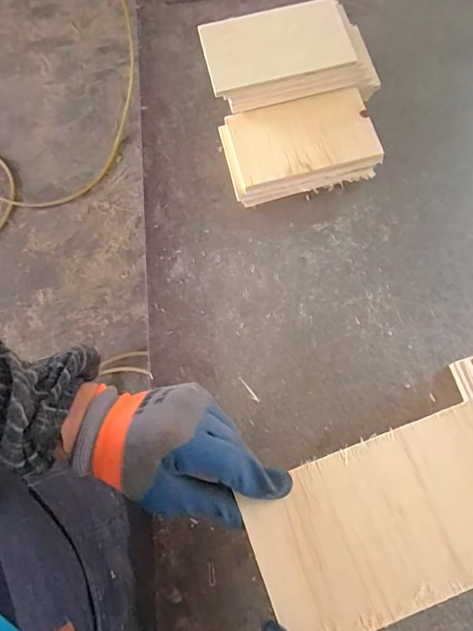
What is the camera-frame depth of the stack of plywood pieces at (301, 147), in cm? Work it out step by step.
Edge pixels: (227, 164), (374, 128)
Actual size across the view: about 20.7 cm
Apparent size = sqrt((374 - 227)^2 + (164 - 128)^2) = 151 px
Focal length: about 460 px
Distance = focal length * actual size / apparent size = 460 * 20.7 / 151 = 63.1 cm
